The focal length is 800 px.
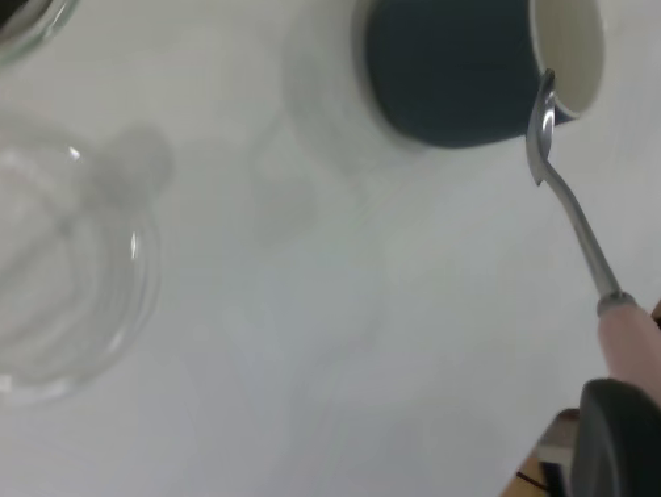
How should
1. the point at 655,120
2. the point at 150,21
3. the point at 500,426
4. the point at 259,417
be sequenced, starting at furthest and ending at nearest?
1. the point at 655,120
2. the point at 500,426
3. the point at 259,417
4. the point at 150,21

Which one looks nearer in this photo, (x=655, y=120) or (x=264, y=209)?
(x=264, y=209)

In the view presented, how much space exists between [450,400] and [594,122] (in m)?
0.28

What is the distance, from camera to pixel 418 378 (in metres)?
0.41

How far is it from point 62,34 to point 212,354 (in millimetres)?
126

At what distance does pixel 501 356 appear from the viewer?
18.90 inches

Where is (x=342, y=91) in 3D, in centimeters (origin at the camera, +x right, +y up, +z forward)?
(0.6, 7.3, 37.6)

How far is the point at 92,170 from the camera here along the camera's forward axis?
0.904 ft

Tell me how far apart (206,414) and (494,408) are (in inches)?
8.66

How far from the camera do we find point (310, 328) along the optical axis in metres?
0.35

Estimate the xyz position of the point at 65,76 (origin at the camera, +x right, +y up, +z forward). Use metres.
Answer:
(-0.087, 0.057, 0.271)

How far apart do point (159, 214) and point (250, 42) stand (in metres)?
0.09

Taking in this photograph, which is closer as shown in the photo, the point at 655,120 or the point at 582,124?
the point at 582,124

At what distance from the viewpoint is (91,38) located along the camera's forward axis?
0.28 meters

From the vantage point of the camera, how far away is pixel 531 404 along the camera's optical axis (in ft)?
1.67

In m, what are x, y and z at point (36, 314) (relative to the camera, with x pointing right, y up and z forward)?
(-0.093, -0.021, 0.258)

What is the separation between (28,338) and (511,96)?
0.700 feet

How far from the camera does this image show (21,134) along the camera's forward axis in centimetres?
25.8

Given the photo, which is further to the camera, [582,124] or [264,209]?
[582,124]

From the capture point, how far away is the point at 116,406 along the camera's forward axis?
0.918ft

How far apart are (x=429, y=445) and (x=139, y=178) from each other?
0.22 meters

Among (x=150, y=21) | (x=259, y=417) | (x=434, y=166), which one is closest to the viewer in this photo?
(x=150, y=21)

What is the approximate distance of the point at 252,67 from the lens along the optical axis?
1.097ft
